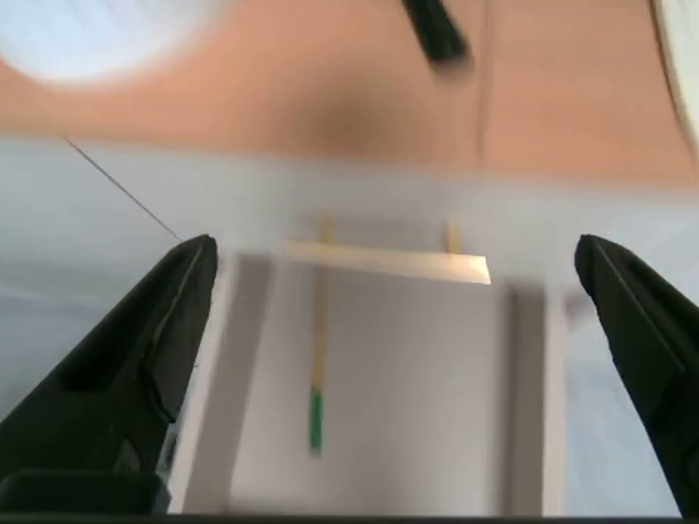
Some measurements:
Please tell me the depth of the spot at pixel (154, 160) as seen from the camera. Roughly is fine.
About 27 centimeters
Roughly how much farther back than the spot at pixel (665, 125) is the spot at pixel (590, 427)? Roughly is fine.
About 67 centimeters
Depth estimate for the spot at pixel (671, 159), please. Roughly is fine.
About 20 centimeters
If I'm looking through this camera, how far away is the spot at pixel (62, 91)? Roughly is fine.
About 25 centimeters
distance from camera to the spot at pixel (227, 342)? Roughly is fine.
About 52 centimeters
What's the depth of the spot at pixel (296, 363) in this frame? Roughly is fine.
About 61 centimeters
